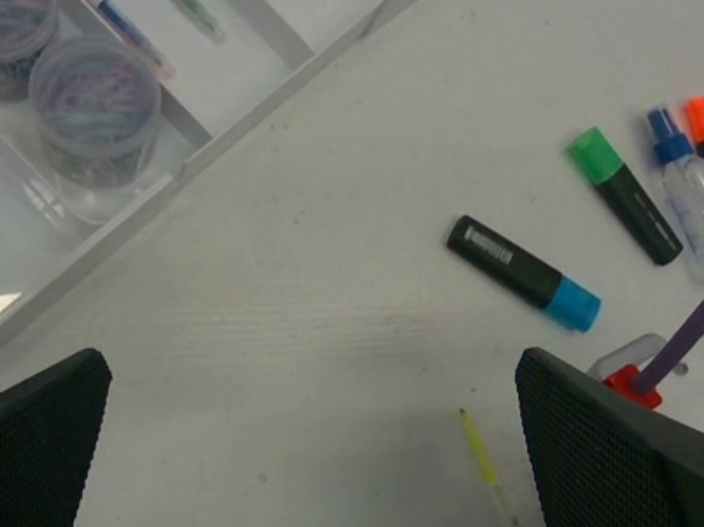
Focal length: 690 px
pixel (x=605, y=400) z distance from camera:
0.11 m
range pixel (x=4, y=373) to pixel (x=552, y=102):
0.38 m
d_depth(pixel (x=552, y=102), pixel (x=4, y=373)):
0.15 m
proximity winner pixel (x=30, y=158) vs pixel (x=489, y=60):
pixel (x=30, y=158)
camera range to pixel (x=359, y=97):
0.43 m
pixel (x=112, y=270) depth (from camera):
0.36 m
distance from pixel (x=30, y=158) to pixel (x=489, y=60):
0.30 m
